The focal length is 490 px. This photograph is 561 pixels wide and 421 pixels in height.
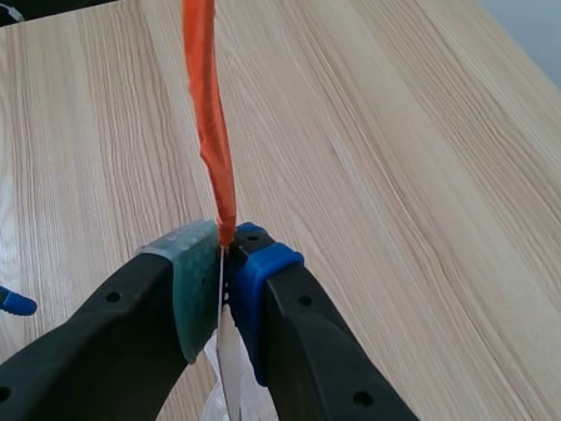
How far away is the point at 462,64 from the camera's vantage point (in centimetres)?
55.4

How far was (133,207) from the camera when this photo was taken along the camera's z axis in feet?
1.50

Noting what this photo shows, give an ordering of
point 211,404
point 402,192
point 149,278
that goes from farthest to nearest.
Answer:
point 402,192, point 211,404, point 149,278

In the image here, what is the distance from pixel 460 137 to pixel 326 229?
0.17m

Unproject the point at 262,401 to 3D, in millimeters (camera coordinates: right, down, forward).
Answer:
(-13, 140, 353)

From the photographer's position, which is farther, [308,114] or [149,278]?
[308,114]

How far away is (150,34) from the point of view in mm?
597

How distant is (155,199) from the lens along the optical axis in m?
0.46

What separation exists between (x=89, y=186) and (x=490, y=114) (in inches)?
16.18

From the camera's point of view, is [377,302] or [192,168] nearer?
[377,302]

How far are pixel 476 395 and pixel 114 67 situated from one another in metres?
0.50

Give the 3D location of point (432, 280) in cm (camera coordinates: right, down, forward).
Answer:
(12.7, 5.8, 41.1)

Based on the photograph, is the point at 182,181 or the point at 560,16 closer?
the point at 182,181

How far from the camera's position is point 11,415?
0.192ft

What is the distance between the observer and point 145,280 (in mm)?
93

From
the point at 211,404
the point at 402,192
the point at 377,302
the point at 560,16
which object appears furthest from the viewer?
the point at 560,16

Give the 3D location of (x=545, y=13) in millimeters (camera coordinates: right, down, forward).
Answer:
(435, -324, 818)

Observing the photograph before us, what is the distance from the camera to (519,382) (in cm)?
36.2

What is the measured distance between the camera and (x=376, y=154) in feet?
1.60

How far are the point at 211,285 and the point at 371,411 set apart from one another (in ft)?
0.20

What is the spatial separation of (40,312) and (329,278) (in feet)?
0.80

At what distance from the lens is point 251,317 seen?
0.344 feet

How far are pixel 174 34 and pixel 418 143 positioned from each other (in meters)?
0.32
